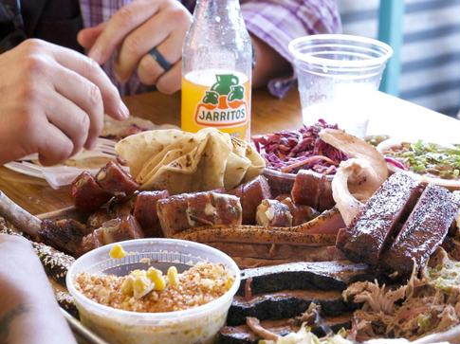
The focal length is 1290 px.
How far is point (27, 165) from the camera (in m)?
1.28
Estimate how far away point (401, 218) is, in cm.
107.2
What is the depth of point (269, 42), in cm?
154.8
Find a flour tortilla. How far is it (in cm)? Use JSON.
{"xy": [189, 160], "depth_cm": 115.2}
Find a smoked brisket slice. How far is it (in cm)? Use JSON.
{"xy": [303, 277], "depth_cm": 100.8}
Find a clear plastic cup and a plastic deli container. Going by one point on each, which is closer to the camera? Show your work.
Clear plastic cup: pixel (339, 78), depth ≈ 135.3 cm
Plastic deli container: pixel (445, 182), depth ≈ 121.3 cm
Depths: 121.3 < 135.3
Closer to the camera: plastic deli container
